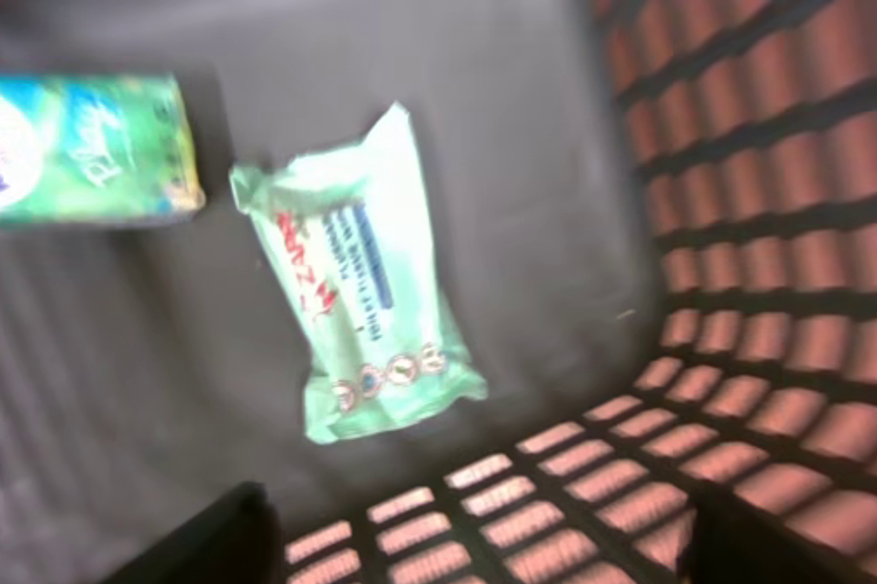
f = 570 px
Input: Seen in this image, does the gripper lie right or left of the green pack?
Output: Right
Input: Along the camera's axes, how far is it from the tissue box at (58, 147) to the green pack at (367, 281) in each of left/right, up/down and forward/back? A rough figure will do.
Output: Right: 4 inches, then down: 2 inches, then forward: 2 inches
